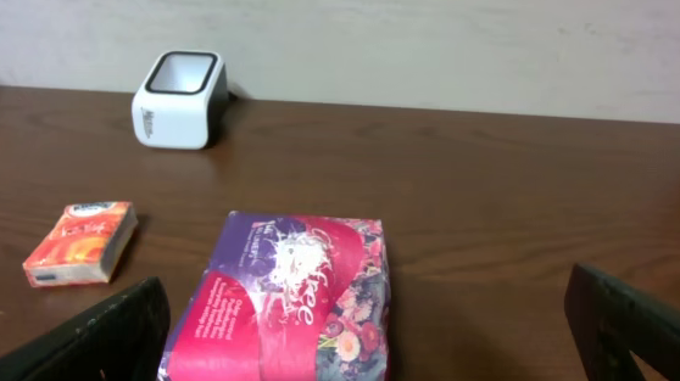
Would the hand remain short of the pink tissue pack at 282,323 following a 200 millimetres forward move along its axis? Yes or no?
No.
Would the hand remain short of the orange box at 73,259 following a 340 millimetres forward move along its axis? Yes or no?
No.
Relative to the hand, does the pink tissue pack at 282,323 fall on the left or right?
Left.
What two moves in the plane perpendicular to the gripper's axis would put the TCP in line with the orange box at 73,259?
20.3 centimetres left, then 10.7 centimetres down.
